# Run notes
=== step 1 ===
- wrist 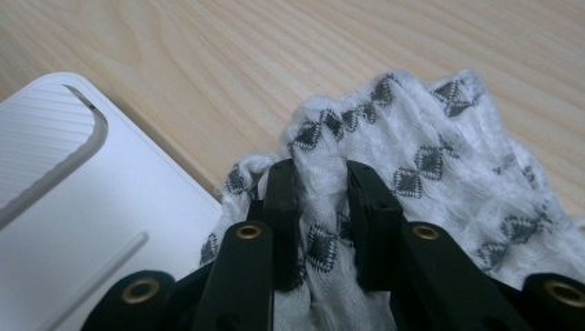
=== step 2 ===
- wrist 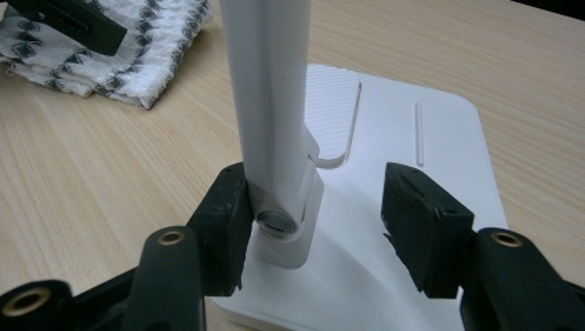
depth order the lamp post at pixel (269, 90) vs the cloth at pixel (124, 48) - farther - The cloth.
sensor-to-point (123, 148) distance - 6.9 inches.
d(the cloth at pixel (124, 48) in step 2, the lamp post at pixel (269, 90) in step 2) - 8.0 inches.
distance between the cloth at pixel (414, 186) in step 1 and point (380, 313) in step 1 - 1.5 inches.
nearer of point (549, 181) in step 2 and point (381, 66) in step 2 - Point (549, 181) in step 2.
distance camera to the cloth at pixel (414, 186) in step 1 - 3.6 inches.
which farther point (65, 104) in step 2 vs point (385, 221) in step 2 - Point (65, 104) in step 2.
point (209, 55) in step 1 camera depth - 5.9 inches.
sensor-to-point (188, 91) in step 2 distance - 8.5 inches.
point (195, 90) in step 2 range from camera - 8.6 inches.
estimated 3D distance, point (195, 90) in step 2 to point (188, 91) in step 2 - 0.2 inches.
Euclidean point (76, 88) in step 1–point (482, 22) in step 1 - 8.1 inches.
